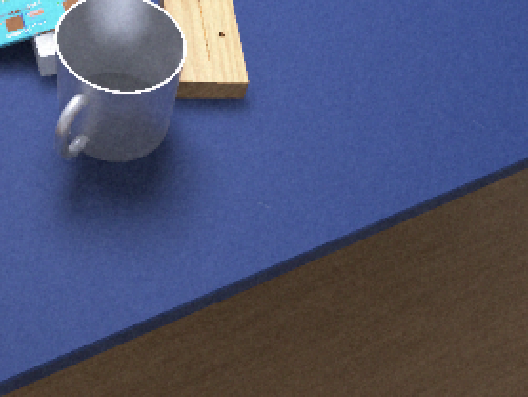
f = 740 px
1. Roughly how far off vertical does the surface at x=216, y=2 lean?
90 degrees.
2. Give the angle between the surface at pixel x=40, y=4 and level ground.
17 degrees.
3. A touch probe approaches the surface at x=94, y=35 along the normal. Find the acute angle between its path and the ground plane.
2 degrees.
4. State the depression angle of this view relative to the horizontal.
57 degrees.
